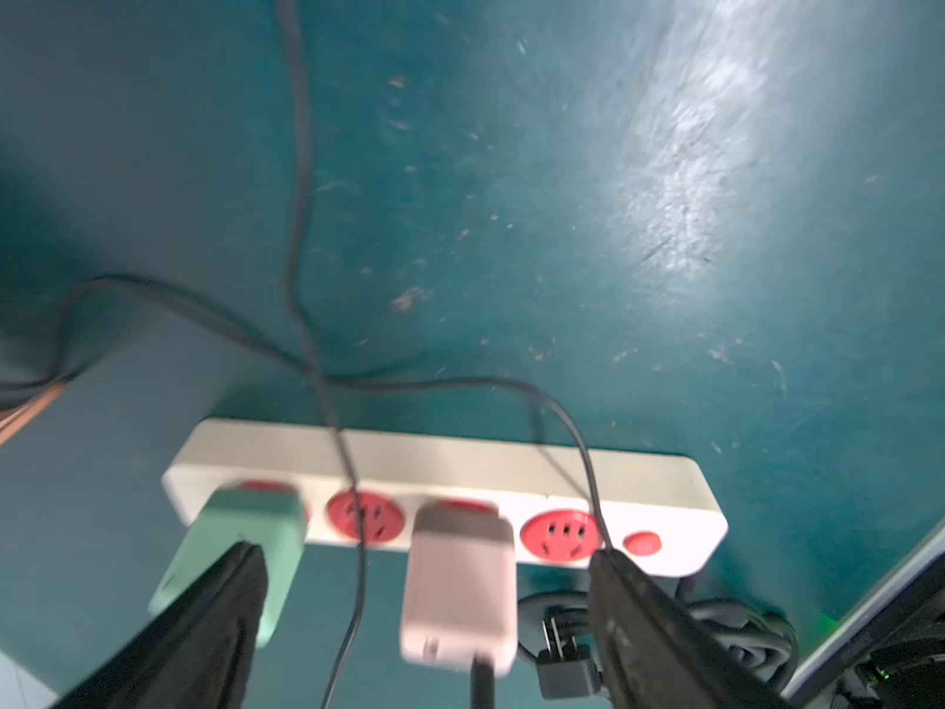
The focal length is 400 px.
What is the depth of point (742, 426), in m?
0.17
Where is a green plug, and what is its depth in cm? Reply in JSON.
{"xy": [245, 527], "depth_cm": 15.9}
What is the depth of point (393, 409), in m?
0.18
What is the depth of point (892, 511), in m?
0.19
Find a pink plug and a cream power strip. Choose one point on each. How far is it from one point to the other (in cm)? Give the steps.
Pink plug: at (458, 589), depth ≈ 15.0 cm
Cream power strip: at (479, 468), depth ≈ 17.6 cm
Difference across the image ≈ 3.7 cm
Depth difference = 17.6 − 15.0 = 2.6 cm
Distance = √(difference across the image² + depth difference²) = √(3.7² + 2.6²) = 4.5 cm
